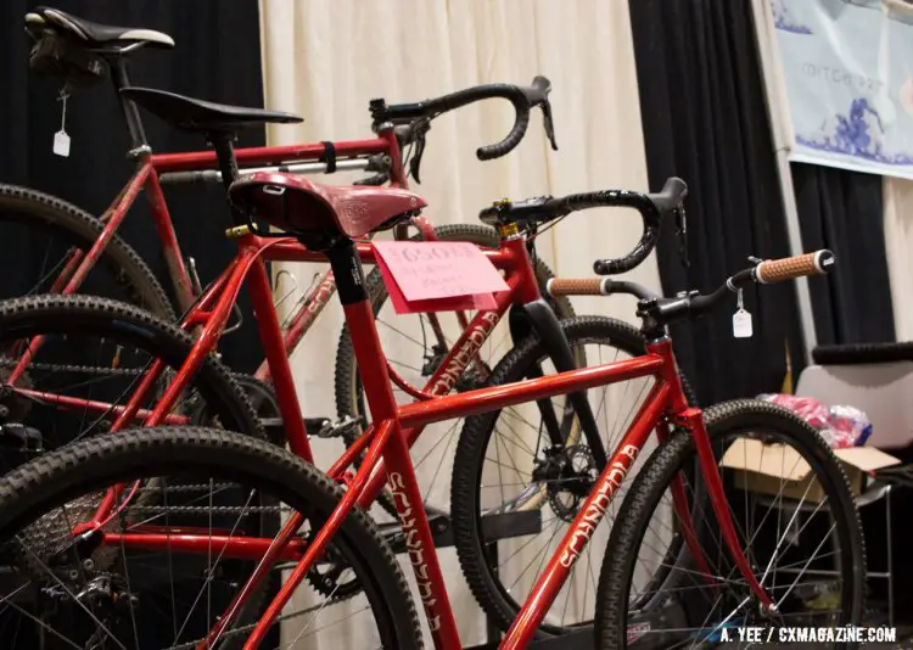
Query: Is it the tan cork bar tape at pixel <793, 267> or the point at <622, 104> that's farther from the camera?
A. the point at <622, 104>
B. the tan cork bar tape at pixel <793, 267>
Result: A. the point at <622, 104>
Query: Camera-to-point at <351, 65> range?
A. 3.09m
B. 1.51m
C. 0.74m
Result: A. 3.09m
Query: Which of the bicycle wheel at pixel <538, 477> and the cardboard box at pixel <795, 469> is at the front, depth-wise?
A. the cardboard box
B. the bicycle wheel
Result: B. the bicycle wheel
